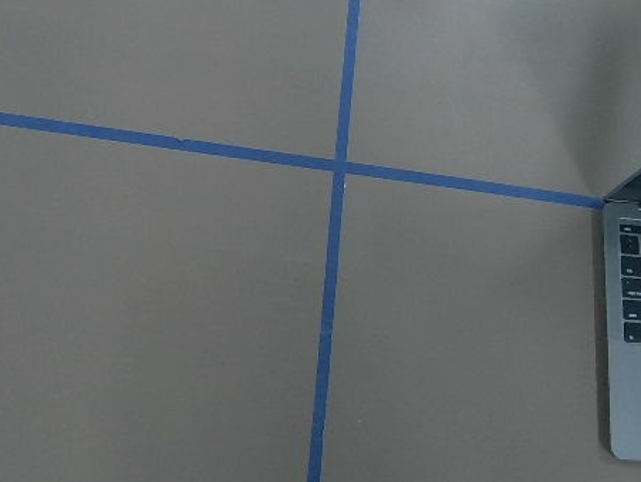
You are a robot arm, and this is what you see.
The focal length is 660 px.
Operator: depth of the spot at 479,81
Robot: 59.0 cm
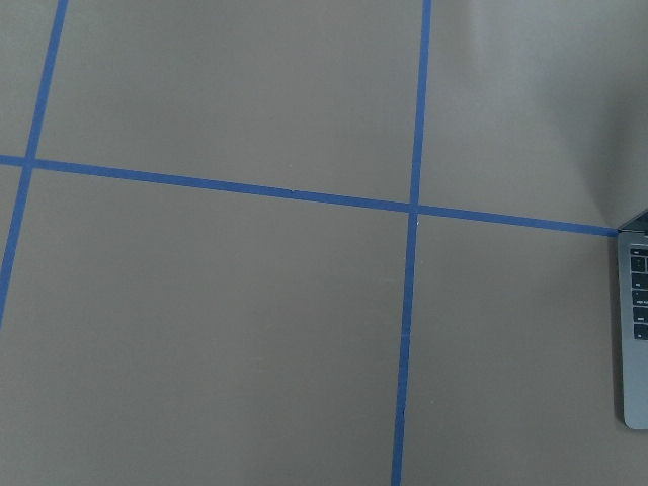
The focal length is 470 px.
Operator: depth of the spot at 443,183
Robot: 52.1 cm
